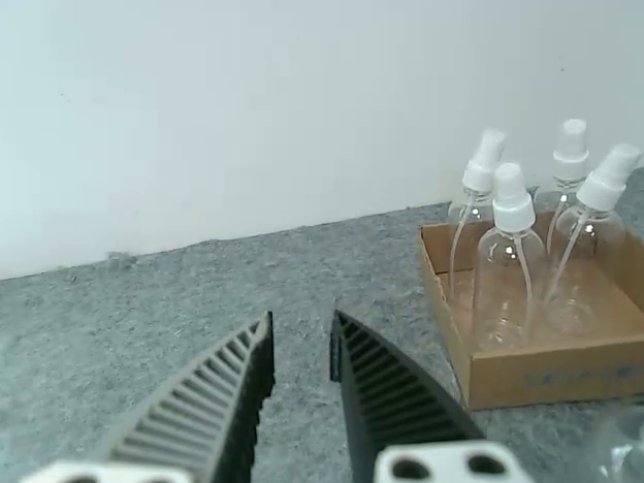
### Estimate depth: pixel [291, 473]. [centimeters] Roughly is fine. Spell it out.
Twenty-nine centimetres

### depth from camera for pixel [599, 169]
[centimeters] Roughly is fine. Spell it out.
Twenty-nine centimetres

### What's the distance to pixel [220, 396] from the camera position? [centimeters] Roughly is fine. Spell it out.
Nine centimetres

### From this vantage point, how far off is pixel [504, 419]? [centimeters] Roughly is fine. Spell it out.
Thirty centimetres

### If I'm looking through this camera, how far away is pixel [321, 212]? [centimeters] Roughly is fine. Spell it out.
Fifty-four centimetres

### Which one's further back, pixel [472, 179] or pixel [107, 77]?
Pixel [107, 77]

